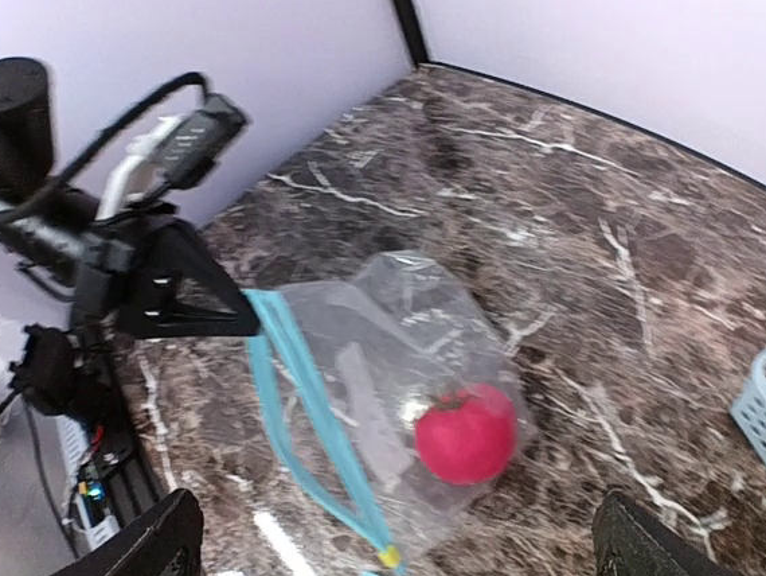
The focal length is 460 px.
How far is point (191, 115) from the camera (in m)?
0.211
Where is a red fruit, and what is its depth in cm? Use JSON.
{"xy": [468, 431], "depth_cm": 29.6}
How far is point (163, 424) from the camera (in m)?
0.461
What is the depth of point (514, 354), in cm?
40.1
